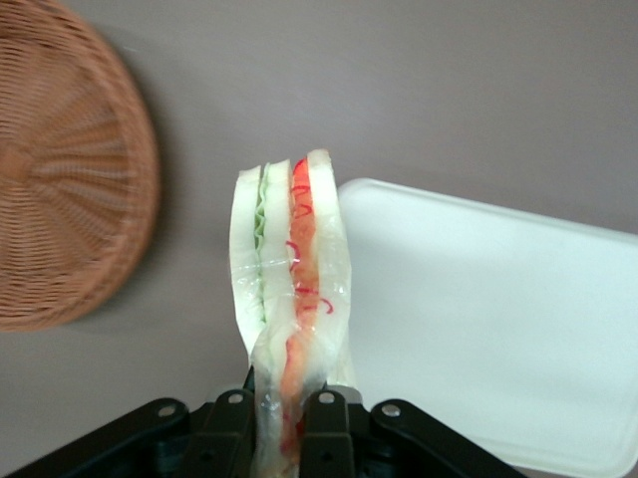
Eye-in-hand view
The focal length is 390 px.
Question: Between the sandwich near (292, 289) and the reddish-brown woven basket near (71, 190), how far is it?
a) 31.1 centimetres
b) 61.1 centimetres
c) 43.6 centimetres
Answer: a)

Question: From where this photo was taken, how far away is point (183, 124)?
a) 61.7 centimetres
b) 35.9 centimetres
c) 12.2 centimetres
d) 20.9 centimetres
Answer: b)

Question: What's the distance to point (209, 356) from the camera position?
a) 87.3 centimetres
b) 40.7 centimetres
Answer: b)

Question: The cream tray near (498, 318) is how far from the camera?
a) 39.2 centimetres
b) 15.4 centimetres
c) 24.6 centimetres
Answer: a)

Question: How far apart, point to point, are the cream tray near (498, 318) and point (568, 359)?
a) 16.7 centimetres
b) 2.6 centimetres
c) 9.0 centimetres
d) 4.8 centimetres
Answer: c)

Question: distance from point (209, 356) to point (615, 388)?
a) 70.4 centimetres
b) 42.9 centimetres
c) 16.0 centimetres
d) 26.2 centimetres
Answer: b)

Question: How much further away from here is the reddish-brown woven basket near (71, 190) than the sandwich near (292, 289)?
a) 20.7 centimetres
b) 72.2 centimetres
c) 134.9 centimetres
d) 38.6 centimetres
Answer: a)

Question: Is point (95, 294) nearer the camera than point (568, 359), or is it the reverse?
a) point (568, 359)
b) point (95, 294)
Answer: b)

